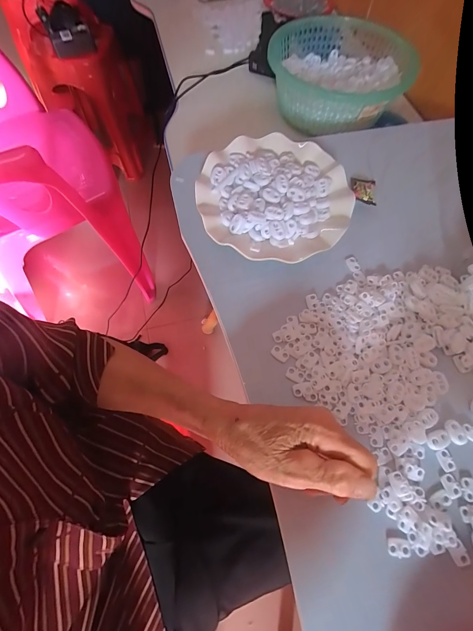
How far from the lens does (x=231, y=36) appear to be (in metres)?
0.595

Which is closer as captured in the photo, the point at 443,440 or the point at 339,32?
the point at 443,440

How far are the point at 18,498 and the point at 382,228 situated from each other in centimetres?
46.3

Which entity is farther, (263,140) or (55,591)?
(263,140)

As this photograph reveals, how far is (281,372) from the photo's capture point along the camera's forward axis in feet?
0.953

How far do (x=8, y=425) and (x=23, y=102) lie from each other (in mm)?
1152

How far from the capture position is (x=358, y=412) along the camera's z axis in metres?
0.273

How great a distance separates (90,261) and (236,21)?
0.829 m

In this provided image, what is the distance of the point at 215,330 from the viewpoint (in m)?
1.055

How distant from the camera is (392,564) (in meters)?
0.231

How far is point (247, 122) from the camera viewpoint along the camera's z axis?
57.9 centimetres

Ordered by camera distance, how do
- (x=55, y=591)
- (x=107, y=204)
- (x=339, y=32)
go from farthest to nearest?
(x=107, y=204)
(x=339, y=32)
(x=55, y=591)

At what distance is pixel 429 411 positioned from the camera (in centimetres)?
27.6

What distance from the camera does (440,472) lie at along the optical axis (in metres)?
0.261

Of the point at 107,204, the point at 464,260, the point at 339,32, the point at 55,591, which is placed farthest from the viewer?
the point at 107,204

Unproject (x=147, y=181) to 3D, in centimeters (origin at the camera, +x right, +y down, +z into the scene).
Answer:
(-37.9, -57.1, 124.6)

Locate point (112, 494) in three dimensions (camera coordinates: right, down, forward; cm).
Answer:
(-14.2, 20.5, 33.6)

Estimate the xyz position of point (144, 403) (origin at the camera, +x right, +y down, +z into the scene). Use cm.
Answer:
(-8.8, 8.4, 27.9)

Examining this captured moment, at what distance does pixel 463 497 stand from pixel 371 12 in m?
0.848

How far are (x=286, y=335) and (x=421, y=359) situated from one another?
0.138m

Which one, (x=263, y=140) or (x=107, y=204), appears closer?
(x=263, y=140)

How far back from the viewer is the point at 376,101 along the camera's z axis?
1.427 feet

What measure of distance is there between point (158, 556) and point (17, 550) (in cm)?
17.3
